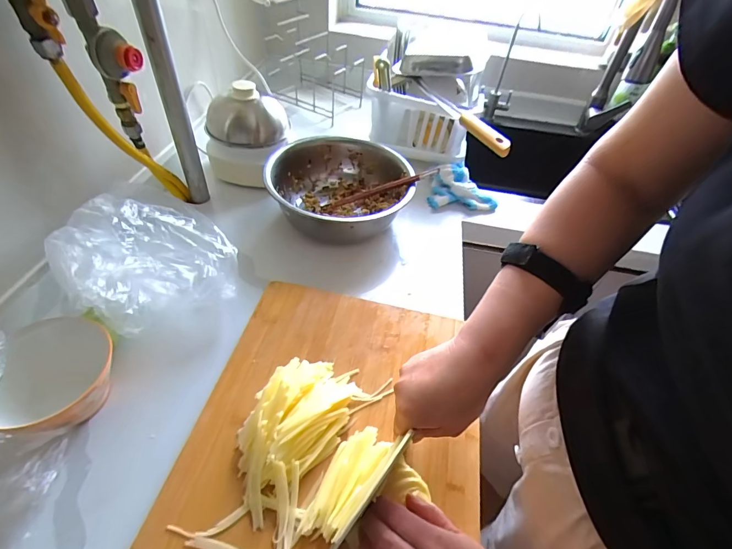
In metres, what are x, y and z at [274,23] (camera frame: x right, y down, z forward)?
(-0.227, -0.626, 0.915)

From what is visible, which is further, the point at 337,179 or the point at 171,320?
the point at 337,179

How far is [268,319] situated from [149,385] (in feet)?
0.543

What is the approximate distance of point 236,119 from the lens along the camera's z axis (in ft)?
2.152

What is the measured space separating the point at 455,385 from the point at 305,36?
1.033 meters

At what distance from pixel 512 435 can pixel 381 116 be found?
0.663 meters

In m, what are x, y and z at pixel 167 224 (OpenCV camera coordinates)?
(-0.257, -0.065, 0.474)

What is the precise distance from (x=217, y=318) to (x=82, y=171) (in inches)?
11.20

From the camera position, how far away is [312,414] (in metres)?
0.388

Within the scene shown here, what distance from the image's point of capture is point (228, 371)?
450mm

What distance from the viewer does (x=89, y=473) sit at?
38.9 cm

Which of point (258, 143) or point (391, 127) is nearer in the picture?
point (258, 143)

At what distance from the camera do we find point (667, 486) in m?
0.236

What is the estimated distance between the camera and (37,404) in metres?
0.424

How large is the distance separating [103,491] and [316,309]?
1.000 feet

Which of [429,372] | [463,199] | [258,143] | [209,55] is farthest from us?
[209,55]

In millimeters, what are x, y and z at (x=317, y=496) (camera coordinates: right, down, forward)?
(-48, 221, 365)

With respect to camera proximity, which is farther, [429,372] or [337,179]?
[337,179]

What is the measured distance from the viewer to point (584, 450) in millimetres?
301

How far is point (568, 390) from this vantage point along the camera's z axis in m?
0.333

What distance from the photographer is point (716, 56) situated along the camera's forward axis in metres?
0.211

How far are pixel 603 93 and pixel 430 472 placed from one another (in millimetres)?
1137

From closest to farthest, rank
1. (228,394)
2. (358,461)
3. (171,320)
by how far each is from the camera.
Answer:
1. (358,461)
2. (228,394)
3. (171,320)
